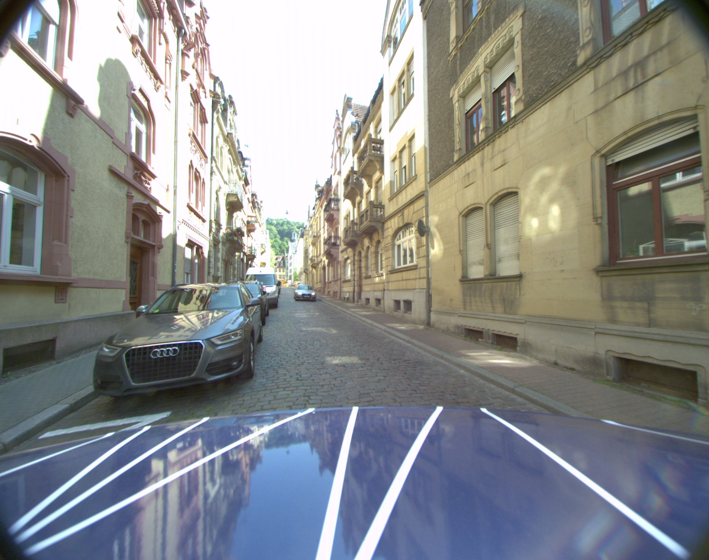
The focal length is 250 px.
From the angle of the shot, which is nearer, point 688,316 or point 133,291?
point 688,316

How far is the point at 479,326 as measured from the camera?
6.27 m

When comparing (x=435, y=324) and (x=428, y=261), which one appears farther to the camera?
(x=428, y=261)

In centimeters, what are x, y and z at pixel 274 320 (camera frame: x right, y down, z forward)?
(-360, 166, 1104)

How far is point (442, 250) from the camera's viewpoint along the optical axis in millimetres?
7841

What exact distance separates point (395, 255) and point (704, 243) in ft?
29.1

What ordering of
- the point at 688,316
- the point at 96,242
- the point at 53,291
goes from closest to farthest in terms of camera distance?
the point at 688,316, the point at 53,291, the point at 96,242

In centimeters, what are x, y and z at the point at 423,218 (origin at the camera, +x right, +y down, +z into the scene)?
(242, -232, 894)

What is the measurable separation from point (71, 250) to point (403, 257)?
1074 cm

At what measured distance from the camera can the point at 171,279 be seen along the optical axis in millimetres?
9455

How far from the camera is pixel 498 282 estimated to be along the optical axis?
5.77 m

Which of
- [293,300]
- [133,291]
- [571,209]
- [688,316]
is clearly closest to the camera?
[688,316]

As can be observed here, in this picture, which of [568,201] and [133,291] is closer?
[568,201]

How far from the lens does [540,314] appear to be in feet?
15.9

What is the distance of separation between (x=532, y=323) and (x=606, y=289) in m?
1.36

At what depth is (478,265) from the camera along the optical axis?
668 centimetres

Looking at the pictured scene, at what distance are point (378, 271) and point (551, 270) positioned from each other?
965 cm

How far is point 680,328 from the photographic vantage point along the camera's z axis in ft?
10.3

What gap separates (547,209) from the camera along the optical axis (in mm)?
4710

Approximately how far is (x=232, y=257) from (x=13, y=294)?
16739 mm

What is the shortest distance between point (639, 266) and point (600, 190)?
4.22ft

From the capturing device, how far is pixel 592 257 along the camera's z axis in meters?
4.02

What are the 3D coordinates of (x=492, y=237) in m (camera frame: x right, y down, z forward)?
(3.32, -1.10, 6.04)
